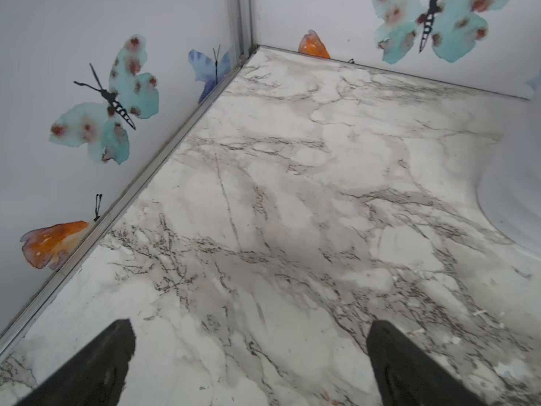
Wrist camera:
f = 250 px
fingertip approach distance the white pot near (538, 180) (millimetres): 95
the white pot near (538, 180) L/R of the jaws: right
